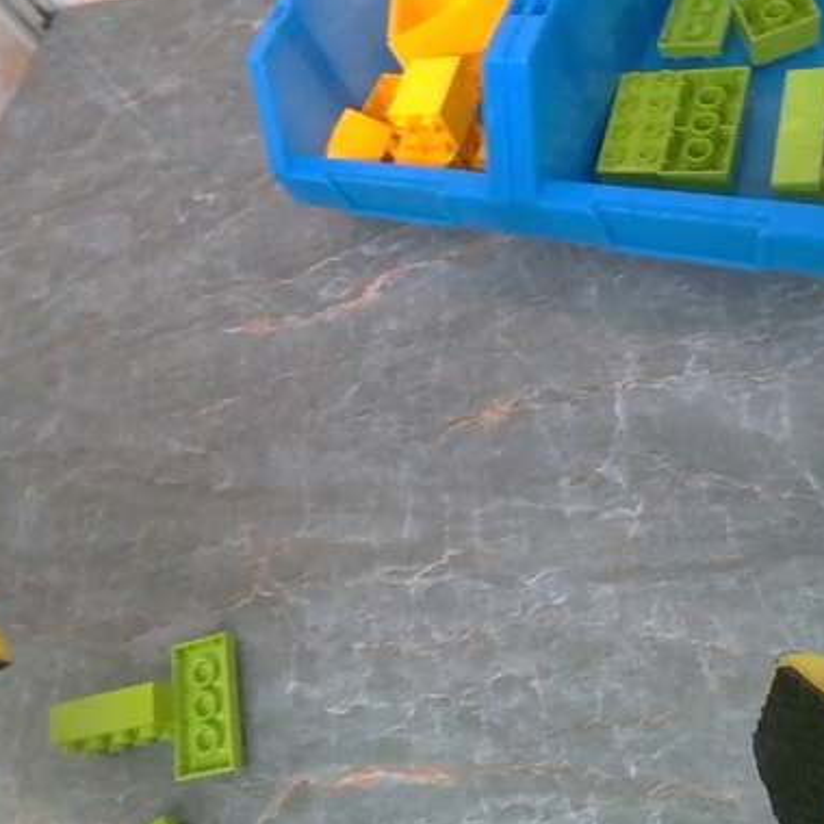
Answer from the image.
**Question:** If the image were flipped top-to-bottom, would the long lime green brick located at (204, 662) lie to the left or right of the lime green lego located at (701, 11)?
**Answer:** left

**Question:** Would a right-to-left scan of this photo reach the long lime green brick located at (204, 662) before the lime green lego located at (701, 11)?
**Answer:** no

